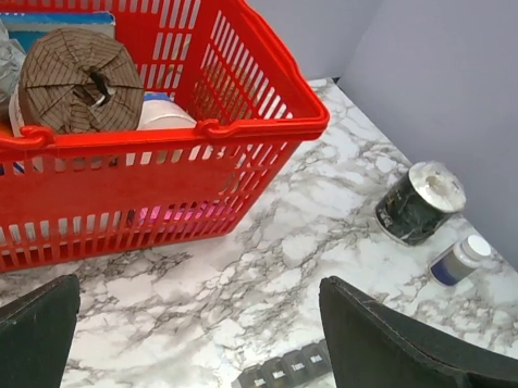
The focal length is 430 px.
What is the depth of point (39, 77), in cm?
34.9
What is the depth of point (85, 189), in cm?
41.4
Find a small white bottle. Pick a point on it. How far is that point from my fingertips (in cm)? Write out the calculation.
Where the fingertips would meet: at (197, 285), depth: about 14.9 cm
Small white bottle: at (466, 255), depth: about 64.0 cm
Forward = object depth - fingertip depth = 64.0 - 14.9 = 49.1 cm
Right of the fingertips: about 38.5 cm
Down from the fingertips: about 1.9 cm
Straight-line distance = sqrt(forward^2 + right^2 + down^2) = sqrt(49.1^2 + 38.5^2 + 1.9^2) = 62.4 cm
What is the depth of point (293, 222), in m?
0.686
